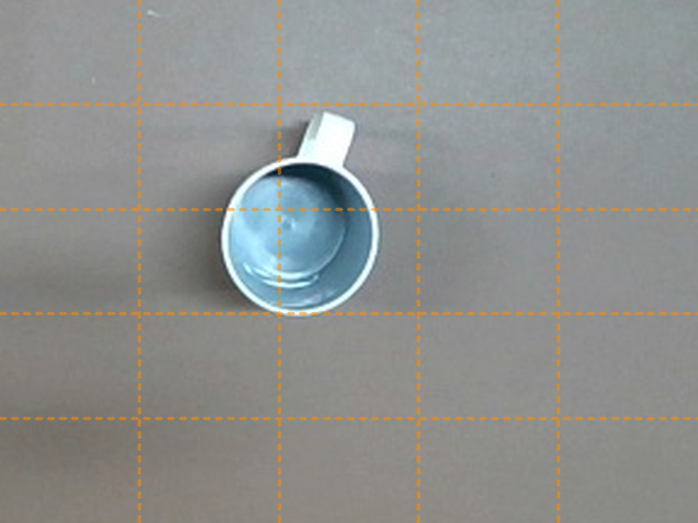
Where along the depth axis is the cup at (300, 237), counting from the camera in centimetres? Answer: 58.5 centimeters, roughly.
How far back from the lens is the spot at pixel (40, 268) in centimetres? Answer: Its depth is about 58.0 centimeters.
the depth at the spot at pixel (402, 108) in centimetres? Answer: Looks like 59.8 centimeters.
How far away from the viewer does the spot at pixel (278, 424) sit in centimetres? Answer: Depth: 61.1 centimeters.
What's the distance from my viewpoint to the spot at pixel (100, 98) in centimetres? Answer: It's about 57.3 centimeters away.
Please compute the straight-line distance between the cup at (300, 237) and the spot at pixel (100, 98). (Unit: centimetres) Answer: About 15.0 centimeters apart.
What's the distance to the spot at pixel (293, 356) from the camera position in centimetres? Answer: Its depth is about 60.8 centimeters.
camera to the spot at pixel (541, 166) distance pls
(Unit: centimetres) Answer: About 61.2 centimeters from the camera.
